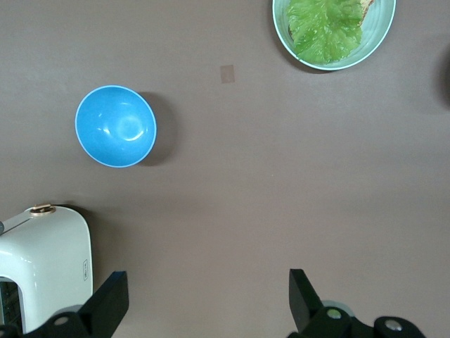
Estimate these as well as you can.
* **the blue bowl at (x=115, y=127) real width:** 14 cm
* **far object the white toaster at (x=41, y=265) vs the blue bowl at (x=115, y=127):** the blue bowl
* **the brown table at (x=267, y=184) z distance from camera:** 52 cm
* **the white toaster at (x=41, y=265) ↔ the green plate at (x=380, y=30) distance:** 65 cm
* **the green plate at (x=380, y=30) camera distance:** 45 cm
